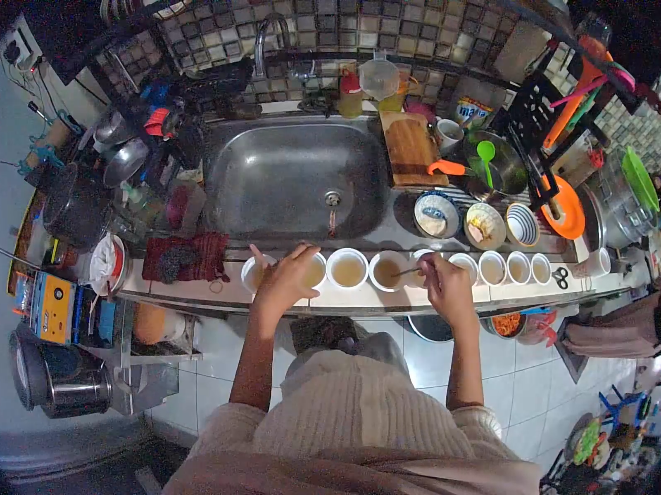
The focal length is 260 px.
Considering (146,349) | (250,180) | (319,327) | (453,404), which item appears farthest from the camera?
(319,327)

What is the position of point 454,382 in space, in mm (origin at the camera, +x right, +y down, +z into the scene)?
(201, 216, 332)

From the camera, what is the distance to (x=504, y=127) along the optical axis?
1.775ft

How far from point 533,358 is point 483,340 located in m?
0.447

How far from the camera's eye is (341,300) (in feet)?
1.629

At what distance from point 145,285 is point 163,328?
2.290 feet

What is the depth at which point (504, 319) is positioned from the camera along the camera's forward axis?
3.998ft

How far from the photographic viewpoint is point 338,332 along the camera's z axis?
1.317 metres

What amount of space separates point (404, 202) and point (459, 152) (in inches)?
8.26

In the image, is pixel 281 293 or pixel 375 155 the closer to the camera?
pixel 281 293

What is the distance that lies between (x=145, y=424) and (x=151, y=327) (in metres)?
0.521

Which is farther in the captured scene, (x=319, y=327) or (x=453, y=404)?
(x=319, y=327)

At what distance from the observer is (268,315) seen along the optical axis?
1.103ft

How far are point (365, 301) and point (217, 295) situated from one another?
31.3 cm

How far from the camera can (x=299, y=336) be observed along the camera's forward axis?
1.316 metres

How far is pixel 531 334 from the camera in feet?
3.781

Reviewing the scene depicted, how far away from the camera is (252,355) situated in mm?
334

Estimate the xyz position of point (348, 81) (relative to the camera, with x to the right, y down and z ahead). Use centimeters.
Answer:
(4.9, -45.1, 58.2)

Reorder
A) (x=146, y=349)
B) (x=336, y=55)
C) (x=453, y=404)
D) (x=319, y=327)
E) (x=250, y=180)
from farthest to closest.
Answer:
(x=319, y=327), (x=146, y=349), (x=250, y=180), (x=336, y=55), (x=453, y=404)

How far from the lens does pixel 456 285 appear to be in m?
0.304

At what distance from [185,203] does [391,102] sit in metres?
0.624

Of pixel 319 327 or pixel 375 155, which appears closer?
pixel 375 155

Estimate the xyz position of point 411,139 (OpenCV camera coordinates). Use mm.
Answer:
(200, -269, 571)
